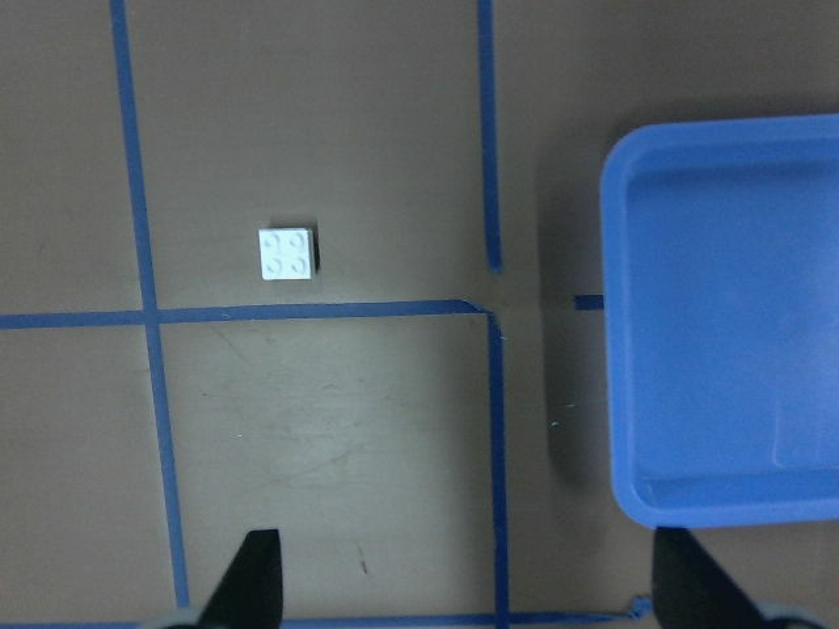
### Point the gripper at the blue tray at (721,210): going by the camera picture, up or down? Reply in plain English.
Direction: up.

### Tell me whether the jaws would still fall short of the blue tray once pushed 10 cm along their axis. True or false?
true

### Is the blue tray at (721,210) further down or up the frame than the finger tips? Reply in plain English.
In the frame, the blue tray at (721,210) appears further up.

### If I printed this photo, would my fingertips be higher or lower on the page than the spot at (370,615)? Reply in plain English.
The fingertips are higher in the photo.

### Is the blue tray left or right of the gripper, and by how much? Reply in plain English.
18.9 cm to the right to line up with the blue tray.

